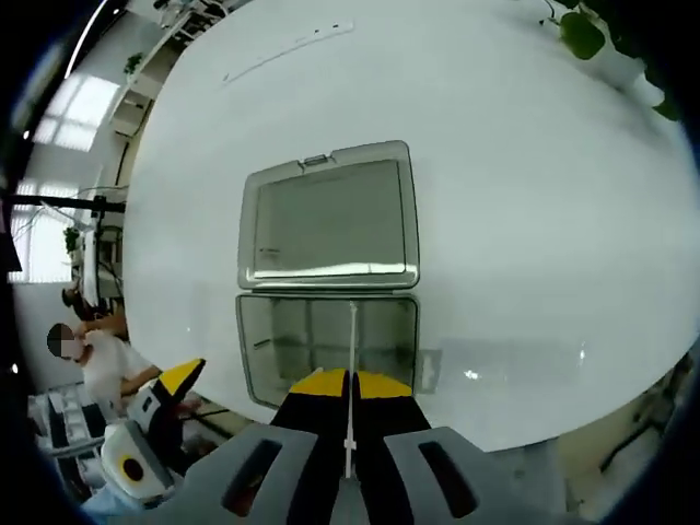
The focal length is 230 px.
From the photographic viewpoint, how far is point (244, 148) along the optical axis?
252 mm

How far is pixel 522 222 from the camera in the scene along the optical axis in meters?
0.158

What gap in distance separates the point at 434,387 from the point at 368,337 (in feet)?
0.264

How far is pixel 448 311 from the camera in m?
0.181

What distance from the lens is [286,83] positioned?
0.769ft

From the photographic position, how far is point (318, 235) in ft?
0.618

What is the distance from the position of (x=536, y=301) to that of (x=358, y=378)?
168 millimetres

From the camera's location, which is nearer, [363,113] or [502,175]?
[502,175]

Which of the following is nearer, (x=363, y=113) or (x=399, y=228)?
(x=399, y=228)

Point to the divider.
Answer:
(352, 339)

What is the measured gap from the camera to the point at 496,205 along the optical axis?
0.165 meters

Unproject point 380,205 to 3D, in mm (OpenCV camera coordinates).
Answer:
(22, -48, 173)

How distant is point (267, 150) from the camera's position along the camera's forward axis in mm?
239

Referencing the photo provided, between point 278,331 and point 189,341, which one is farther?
point 189,341

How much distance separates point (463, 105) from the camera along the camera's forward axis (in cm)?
16.8

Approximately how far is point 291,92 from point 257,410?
42.6cm

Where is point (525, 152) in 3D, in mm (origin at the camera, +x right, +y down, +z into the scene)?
(164, -108, 151)

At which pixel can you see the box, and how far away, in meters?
[254,361], 0.204 meters

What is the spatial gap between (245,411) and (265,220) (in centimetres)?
26.8
